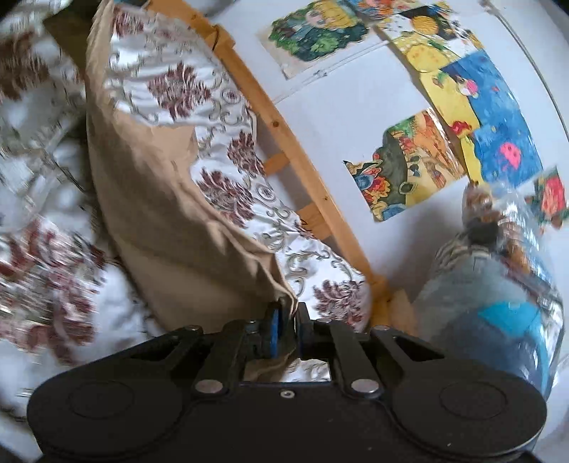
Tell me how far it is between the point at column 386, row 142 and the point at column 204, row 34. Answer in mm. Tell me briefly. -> ~769 mm
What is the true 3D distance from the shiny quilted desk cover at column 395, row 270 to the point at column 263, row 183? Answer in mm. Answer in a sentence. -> I'd need a view that shows the shiny quilted desk cover, and this one doesn't.
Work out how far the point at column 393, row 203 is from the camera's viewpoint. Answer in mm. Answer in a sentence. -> That's 858 mm.
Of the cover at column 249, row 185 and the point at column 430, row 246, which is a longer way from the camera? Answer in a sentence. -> It's the point at column 430, row 246.
